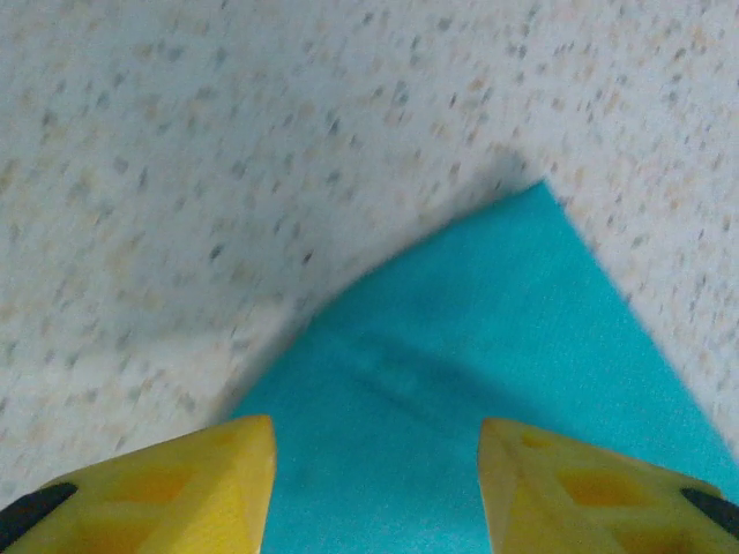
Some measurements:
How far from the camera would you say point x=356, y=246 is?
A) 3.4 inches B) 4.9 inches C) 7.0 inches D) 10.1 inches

B

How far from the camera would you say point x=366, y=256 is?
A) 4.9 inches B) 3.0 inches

A

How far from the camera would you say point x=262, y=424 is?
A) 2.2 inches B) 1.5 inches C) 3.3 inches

C

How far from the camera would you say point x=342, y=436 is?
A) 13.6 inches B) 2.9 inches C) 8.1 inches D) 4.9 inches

D

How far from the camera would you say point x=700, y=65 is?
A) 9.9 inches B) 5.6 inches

B

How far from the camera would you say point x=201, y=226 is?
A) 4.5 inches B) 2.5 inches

A

